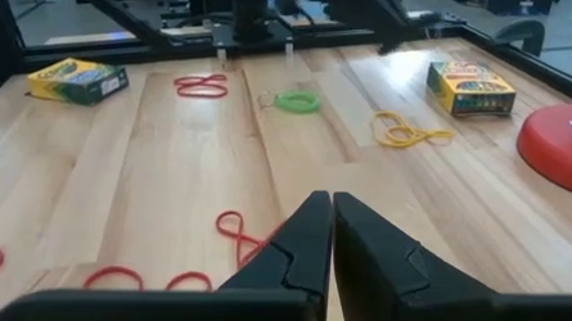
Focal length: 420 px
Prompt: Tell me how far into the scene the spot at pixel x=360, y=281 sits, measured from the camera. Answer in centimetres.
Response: Its depth is about 7.7 cm.

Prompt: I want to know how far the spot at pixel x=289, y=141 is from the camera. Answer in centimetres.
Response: It's 43.1 cm away.

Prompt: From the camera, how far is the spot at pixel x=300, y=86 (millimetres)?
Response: 546 mm.

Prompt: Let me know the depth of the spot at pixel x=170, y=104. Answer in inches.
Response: About 20.1 in.

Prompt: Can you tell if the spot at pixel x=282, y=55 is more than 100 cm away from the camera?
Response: no

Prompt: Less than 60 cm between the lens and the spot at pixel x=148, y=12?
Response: no

